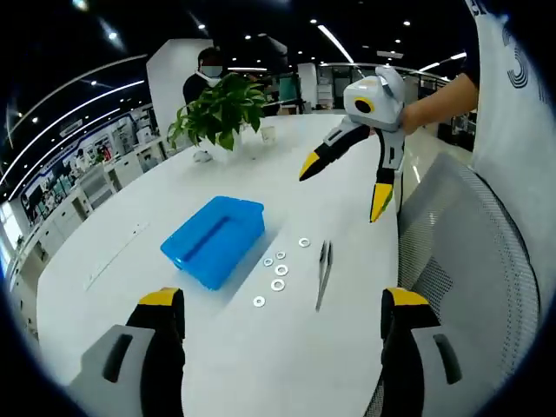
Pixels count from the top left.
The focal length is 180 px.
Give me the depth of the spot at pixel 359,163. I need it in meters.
0.491m

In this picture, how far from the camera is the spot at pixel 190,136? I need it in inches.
24.1in

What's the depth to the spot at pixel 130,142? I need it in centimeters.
214.8cm

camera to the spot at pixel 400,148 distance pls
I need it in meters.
0.195m

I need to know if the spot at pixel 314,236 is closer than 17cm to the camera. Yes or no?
No

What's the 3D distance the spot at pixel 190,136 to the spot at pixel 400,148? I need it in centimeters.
68.9cm

